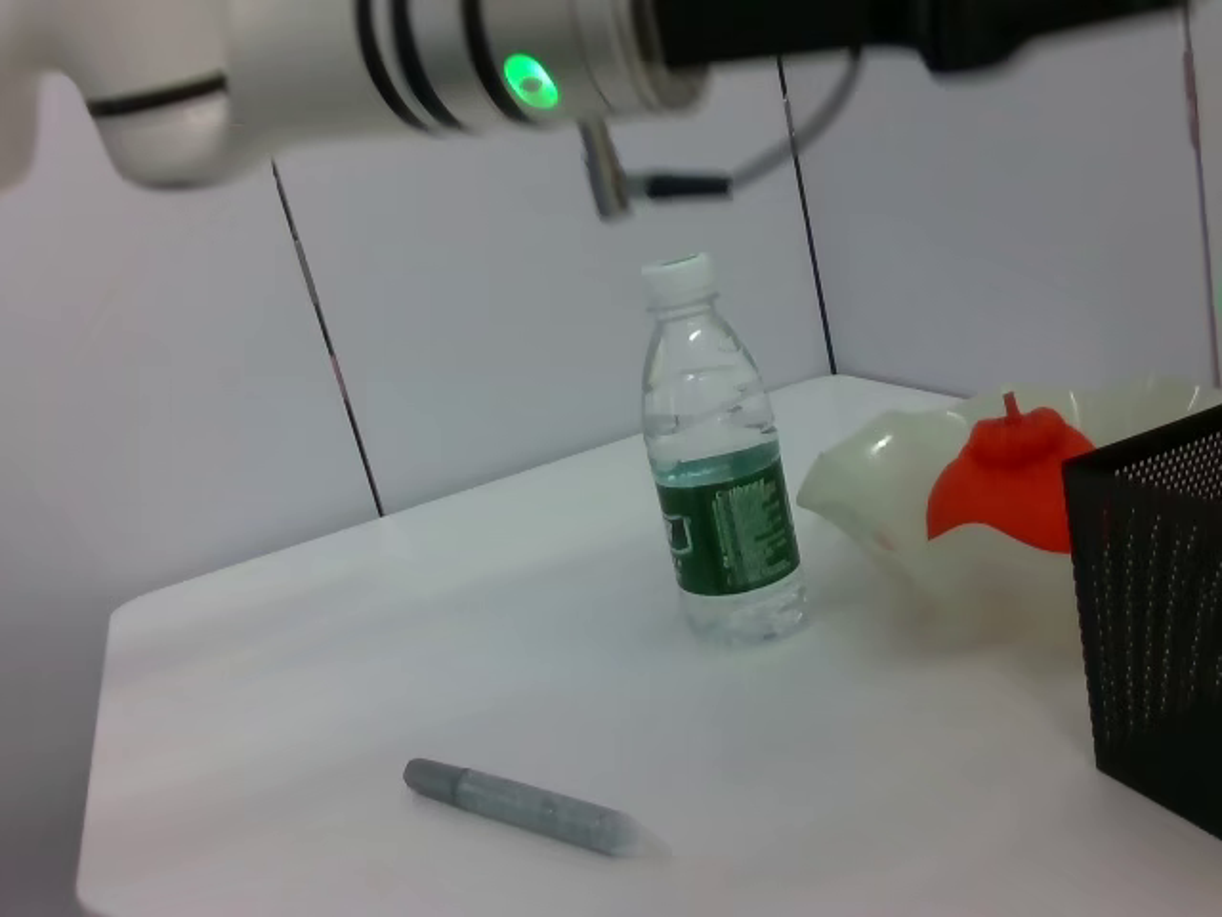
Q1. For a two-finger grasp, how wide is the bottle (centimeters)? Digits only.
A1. 5.7

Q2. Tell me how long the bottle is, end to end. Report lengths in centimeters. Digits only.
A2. 17.6

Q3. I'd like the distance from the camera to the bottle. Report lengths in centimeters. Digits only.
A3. 50.6

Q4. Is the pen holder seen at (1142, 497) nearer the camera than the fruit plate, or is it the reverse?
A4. pen holder

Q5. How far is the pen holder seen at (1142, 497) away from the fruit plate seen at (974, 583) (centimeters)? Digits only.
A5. 16.0

